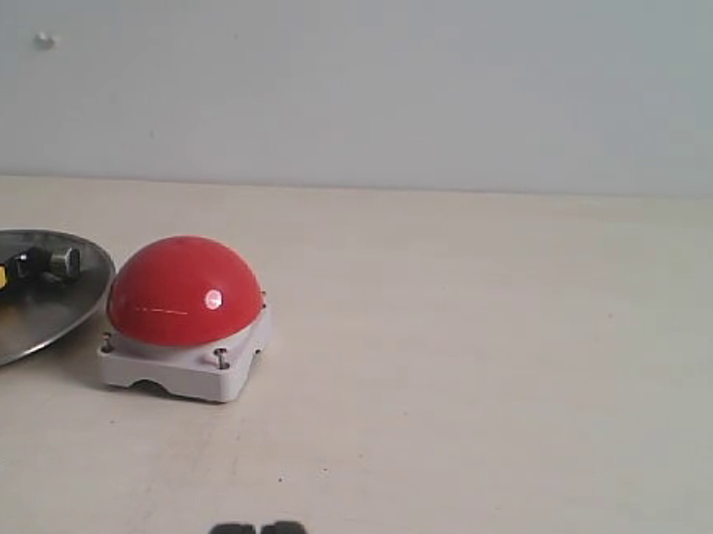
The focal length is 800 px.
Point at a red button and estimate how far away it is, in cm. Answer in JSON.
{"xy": [184, 292], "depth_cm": 43.5}
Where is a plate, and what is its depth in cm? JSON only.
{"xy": [21, 318], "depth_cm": 54.7}
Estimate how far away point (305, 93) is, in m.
0.664
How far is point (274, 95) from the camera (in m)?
0.674
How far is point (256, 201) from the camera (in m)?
0.688
